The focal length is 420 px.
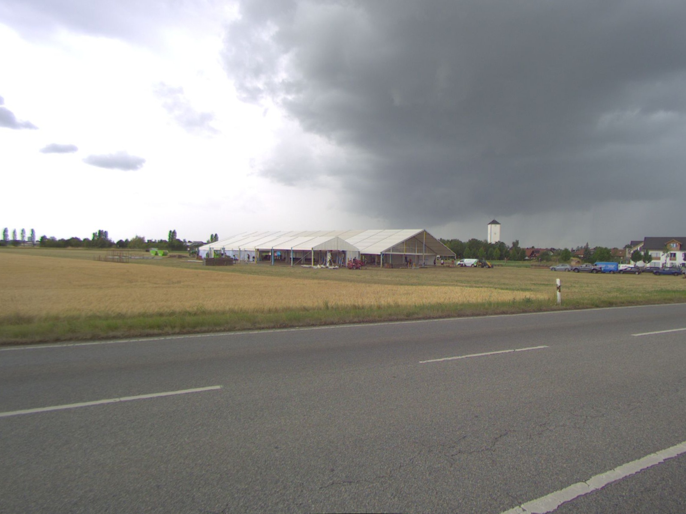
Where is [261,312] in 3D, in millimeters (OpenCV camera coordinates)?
(-2056, 1346, 10871)

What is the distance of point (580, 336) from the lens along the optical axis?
838 cm

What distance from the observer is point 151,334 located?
8.29m

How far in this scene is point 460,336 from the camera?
8.49 m

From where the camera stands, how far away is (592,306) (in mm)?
14287

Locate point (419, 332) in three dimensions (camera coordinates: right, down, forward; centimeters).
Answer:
(164, 154, 890)

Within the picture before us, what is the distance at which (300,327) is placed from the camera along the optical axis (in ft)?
30.2

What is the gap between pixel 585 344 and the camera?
759 centimetres

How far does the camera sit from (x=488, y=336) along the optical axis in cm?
838

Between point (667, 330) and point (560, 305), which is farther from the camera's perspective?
point (560, 305)

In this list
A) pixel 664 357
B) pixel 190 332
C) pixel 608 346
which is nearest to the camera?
pixel 664 357

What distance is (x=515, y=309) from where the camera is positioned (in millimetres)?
13010

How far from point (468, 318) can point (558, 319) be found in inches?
94.4

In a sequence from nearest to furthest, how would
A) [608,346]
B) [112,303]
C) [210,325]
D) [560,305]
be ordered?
[608,346], [210,325], [112,303], [560,305]

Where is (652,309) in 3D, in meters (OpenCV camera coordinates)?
(10.22, 1.68, 13.45)

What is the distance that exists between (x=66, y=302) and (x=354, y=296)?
931 cm

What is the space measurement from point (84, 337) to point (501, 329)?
8391 mm

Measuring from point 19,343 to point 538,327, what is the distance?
10.2 meters

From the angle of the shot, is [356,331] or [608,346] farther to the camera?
[356,331]

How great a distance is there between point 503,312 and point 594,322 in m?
2.48

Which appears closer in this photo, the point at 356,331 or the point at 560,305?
the point at 356,331

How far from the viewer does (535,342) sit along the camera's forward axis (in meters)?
7.65

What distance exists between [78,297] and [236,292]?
16.9ft
